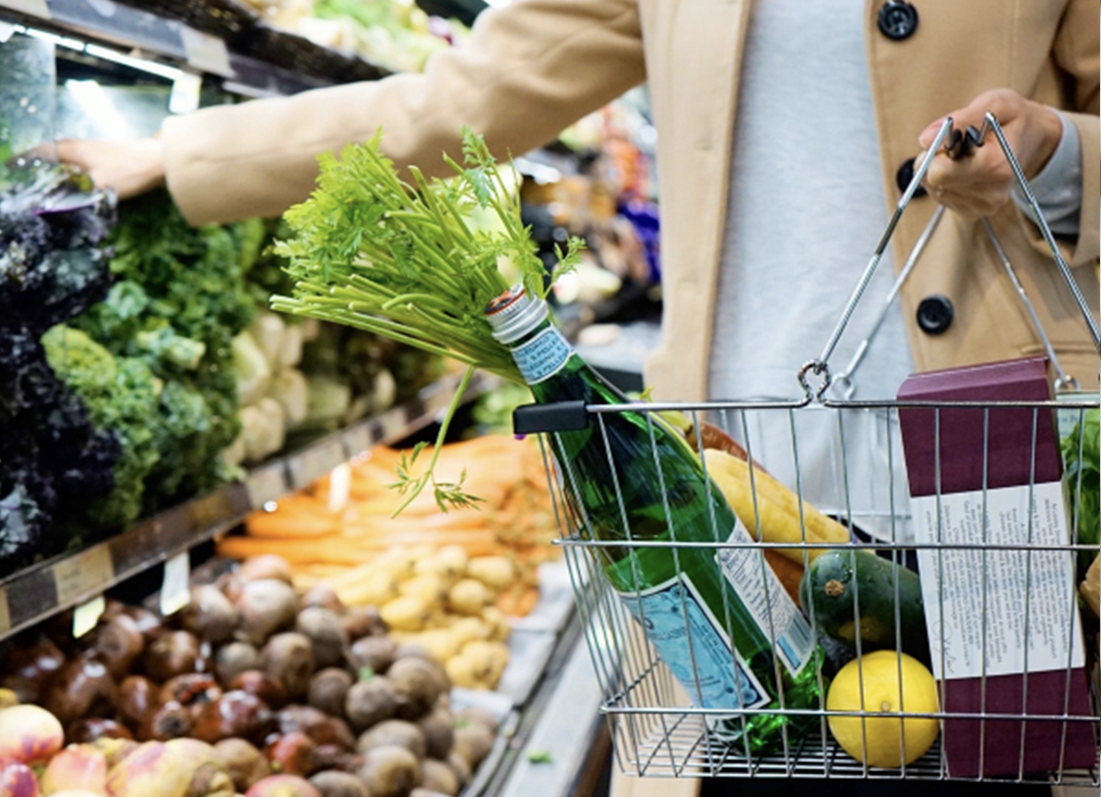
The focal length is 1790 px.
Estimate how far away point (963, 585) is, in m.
0.97
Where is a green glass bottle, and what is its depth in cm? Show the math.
Position in the image: (671, 580)
Opposite edges: (506, 293), (798, 739)
Span in the image = sqrt((798 - 506)^2 + (739 - 293)^2) = 533 px
Actual span: about 30.3 cm
Distance from the camera = focal length * actual span / span in the image = 1790 * 30.3 / 533 = 101.8 cm
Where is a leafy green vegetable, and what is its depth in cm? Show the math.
Position in the image: (414, 261)
Opposite edges: (331, 155), (520, 383)
Span in the image = sqrt((520 - 331)^2 + (383 - 155)^2) = 296 px
Actual span: about 15.9 cm
Distance from the camera = focal length * actual span / span in the image = 1790 * 15.9 / 296 = 96.2 cm
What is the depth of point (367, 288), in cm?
96.2
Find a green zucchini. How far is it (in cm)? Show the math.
Position in the image: (871, 599)
Opposite edges: (806, 570), (927, 636)
Span in the image = sqrt((927 - 806)^2 + (636 - 570)^2) = 138 px
Actual span: about 7.8 cm
Distance from the camera = focal length * actual span / span in the image = 1790 * 7.8 / 138 = 101.2 cm
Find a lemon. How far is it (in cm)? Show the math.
Position in the image: (884, 707)
Opposite edges: (873, 653), (895, 767)
Span in the image = sqrt((895 - 873)^2 + (767 - 653)^2) = 116 px
Actual span: about 6.4 cm
Distance from the camera = focal length * actual span / span in the image = 1790 * 6.4 / 116 = 98.8 cm
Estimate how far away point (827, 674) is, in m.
1.03
